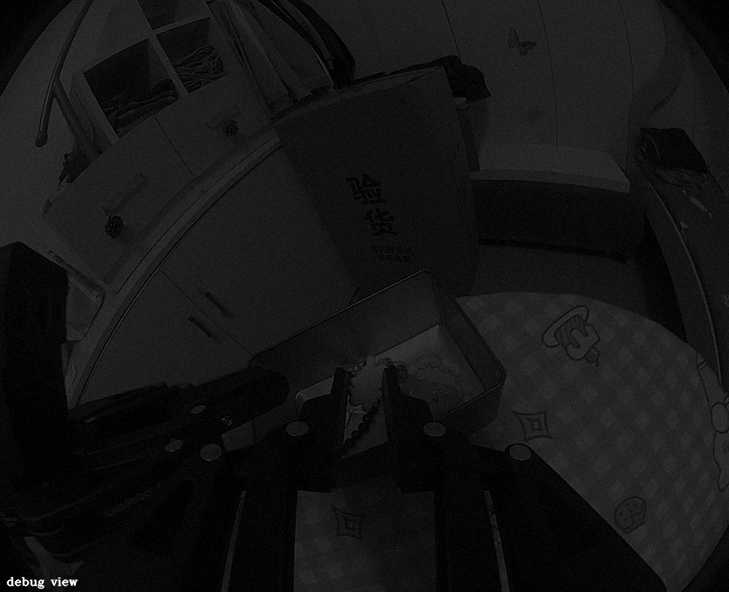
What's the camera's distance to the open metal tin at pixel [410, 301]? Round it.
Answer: 0.20m
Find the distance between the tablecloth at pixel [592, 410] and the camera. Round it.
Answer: 0.14m
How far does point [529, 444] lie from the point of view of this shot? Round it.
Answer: 0.15m
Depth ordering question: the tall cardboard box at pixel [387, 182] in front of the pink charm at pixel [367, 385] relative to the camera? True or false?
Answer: false
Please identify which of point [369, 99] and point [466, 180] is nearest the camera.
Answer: point [369, 99]
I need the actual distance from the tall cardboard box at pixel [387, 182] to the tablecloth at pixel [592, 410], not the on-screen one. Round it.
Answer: 0.69m
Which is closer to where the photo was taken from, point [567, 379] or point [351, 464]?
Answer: point [351, 464]
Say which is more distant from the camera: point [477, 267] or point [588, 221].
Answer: point [477, 267]
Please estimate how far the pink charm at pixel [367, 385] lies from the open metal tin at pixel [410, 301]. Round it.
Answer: 0.09m
